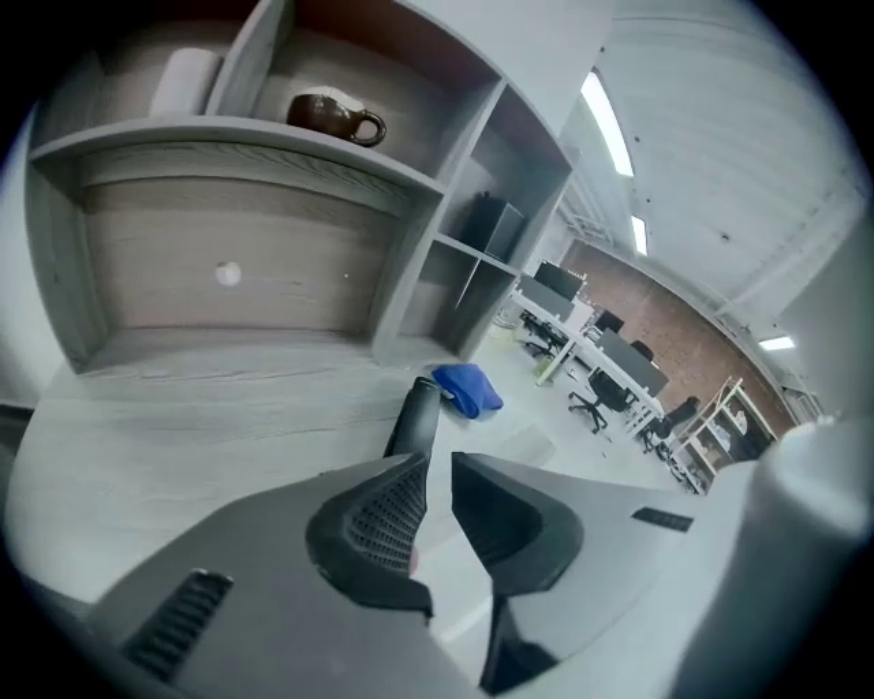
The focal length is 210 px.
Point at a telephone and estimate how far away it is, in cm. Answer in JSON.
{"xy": [413, 417], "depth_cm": 28.3}
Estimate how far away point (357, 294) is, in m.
0.432
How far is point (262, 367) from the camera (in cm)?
28.8
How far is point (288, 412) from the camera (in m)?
0.255
